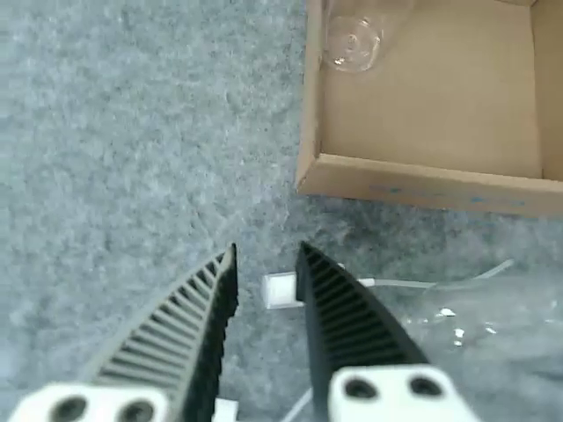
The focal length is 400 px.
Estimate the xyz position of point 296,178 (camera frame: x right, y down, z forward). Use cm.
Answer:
(1.0, -2.6, 26.3)

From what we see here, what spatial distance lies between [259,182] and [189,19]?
0.434 ft

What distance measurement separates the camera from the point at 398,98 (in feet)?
0.967

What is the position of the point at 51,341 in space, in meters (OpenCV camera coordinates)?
(-0.135, 0.073, 0.235)

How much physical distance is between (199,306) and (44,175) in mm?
200

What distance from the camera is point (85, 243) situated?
24.4 centimetres

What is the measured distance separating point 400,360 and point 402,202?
0.192 meters

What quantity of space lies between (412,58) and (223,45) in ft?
0.462

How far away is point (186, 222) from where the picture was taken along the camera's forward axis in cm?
25.1

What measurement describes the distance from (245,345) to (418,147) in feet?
0.599

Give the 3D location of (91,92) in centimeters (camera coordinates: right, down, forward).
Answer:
(-12.7, -8.3, 26.7)

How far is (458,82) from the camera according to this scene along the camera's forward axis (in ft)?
0.987

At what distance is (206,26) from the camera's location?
286 mm

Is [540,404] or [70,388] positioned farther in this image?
[540,404]

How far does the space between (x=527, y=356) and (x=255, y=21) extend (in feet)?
0.951

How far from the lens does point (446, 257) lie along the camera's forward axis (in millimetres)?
267

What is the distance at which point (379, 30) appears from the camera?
299mm

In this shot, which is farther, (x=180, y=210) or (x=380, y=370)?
(x=180, y=210)

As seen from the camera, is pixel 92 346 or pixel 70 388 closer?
pixel 70 388

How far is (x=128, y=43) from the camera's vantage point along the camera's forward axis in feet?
0.910

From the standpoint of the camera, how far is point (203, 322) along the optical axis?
0.099 m
